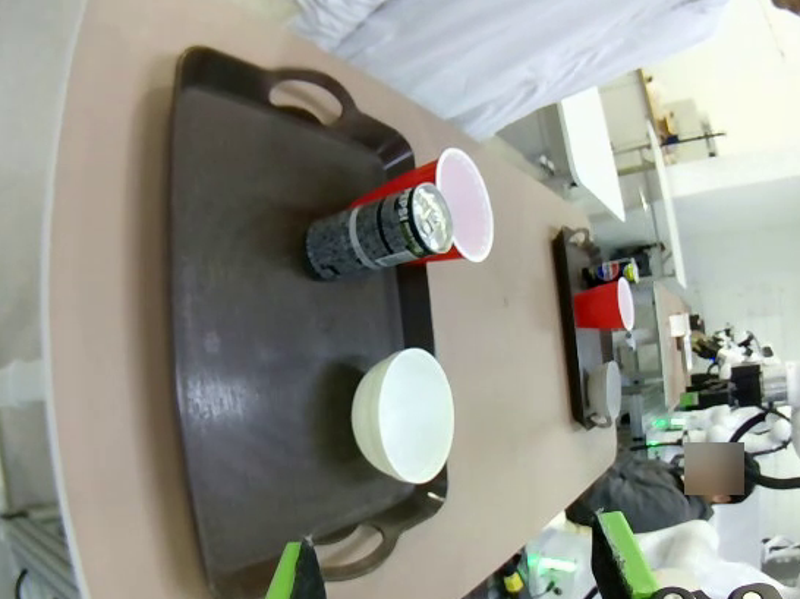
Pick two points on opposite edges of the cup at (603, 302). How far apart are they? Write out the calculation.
Real size ~ 8.6 cm
Edges: (603, 284), (603, 328)
Size in the image = 328 - 284 = 44 px
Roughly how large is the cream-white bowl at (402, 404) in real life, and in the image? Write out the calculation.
Real size ~ 10.1 cm
Edges: (402, 352), (402, 479)
Size in the image = 479 - 352 = 127 px
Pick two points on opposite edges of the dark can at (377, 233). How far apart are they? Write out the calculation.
Real size ~ 4.9 cm
Edges: (369, 202), (386, 266)
Size in the image = sqrt((386 - 369)**2 + (266 - 202)**2) = 66 px
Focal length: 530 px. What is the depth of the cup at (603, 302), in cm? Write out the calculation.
Distance from the camera = focal length * real size / size in the image = 530 * 8.6 / 44 = 103.6 cm
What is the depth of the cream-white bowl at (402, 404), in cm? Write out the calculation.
Distance from the camera = focal length * real size / size in the image = 530 * 10.1 / 127 = 42.1 cm
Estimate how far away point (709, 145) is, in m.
3.667
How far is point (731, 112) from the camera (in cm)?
351.2
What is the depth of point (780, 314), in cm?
410.4
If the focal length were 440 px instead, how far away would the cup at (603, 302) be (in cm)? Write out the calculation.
Distance from the camera = focal length * real size / size in the image = 440 * 8.6 / 44 = 86.0 cm
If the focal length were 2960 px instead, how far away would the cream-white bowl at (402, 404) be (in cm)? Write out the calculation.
Distance from the camera = focal length * real size / size in the image = 2960 * 10.1 / 127 = 235.4 cm
